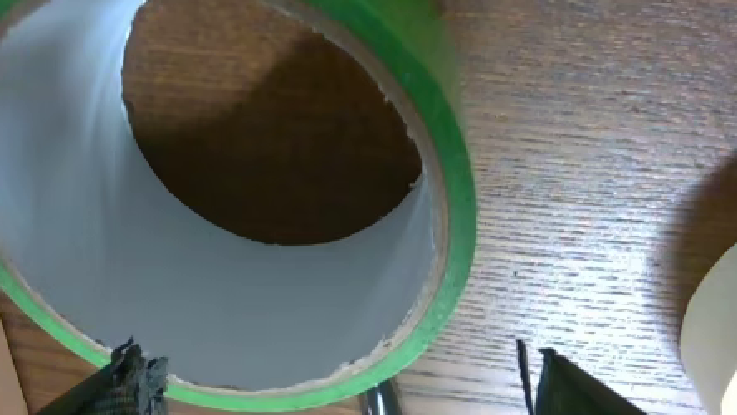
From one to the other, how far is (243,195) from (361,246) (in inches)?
1.34

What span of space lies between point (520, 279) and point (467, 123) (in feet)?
0.156

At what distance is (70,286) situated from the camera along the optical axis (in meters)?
0.104

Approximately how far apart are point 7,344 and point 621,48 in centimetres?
21.0

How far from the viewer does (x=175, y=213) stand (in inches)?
5.57

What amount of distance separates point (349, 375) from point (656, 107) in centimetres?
8.7

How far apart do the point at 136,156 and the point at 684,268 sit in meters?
0.142

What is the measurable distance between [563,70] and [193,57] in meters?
0.084

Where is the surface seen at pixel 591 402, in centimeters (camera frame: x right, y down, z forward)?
(3.1, 2.7, 7.8)

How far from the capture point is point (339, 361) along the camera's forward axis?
10.3 cm

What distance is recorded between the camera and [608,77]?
0.117 m

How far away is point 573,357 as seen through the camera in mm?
159

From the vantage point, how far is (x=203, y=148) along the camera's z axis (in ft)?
0.446

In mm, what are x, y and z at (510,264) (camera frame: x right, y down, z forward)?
(37, 15, 145)

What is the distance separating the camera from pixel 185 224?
0.464 feet

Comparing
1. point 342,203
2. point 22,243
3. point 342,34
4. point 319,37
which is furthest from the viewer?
point 342,203

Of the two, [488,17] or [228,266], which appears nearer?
[488,17]

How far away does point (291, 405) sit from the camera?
0.351 ft

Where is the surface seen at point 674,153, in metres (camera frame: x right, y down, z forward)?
(0.069, -0.012, 0.125)

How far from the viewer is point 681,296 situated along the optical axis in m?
0.144

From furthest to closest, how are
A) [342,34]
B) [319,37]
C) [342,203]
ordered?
[342,203] → [319,37] → [342,34]

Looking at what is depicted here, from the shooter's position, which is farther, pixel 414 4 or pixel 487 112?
pixel 487 112
